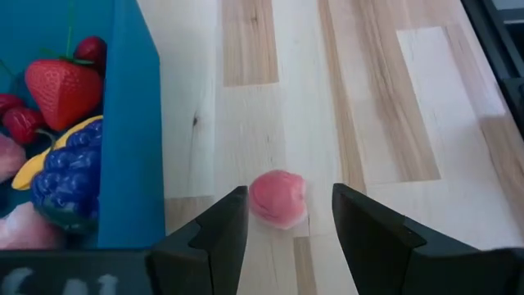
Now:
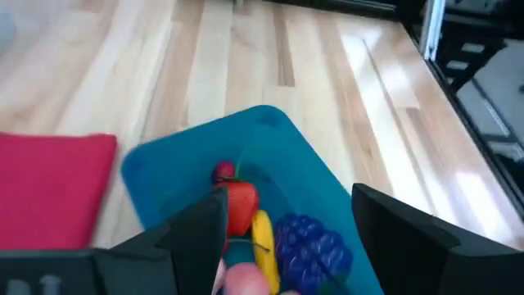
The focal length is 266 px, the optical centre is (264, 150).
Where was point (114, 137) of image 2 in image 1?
out of view
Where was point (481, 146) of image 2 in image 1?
out of view
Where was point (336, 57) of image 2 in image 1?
out of view
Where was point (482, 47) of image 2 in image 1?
out of view
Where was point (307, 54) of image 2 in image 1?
out of view
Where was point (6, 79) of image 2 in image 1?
out of view
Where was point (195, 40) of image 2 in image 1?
out of view
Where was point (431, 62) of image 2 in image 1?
out of view
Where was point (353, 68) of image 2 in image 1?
out of view
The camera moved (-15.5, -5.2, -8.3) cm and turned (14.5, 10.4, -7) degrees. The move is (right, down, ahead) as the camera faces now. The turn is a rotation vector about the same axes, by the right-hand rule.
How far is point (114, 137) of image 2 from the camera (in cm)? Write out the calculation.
Same point in image 1: out of view, so can't triangulate
Depth by eye ≈ 24.4 cm
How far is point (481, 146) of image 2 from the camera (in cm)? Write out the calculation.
Same point in image 1: out of view, so can't triangulate
Depth by eye ≈ 34.2 cm
